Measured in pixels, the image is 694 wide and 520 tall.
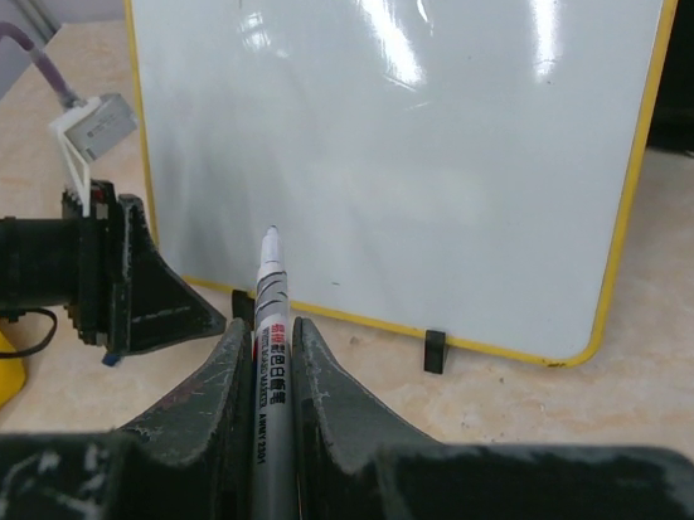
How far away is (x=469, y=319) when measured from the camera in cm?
37.1

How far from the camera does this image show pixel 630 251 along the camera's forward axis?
0.422 m

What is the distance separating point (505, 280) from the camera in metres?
0.352

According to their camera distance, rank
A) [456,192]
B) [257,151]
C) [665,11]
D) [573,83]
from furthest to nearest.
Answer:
[257,151] > [456,192] > [573,83] > [665,11]

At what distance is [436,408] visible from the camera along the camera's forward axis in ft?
1.271

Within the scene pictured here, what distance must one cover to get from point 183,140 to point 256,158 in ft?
0.216

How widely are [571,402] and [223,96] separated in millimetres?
315

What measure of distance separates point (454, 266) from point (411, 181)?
6.2 cm

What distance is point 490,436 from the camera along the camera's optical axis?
371 millimetres

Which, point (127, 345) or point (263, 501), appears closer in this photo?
point (263, 501)

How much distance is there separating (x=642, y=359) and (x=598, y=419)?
0.052 meters

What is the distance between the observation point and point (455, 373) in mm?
399

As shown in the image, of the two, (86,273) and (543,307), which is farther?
(543,307)

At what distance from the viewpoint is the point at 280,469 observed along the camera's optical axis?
92 mm

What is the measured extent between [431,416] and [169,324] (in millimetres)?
191

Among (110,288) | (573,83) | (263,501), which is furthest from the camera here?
(110,288)

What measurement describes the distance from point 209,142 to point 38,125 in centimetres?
44.9

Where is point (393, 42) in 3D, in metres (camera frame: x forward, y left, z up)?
(0.325, -0.027, 0.129)

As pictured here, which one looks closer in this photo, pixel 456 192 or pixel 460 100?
pixel 460 100

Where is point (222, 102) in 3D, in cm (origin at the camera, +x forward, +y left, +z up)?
(38.3, 9.0, 11.3)

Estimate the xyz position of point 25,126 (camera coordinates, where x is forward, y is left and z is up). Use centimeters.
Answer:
(70.7, 44.4, 18.5)

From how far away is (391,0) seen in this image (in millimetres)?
317

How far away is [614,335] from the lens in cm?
39.1
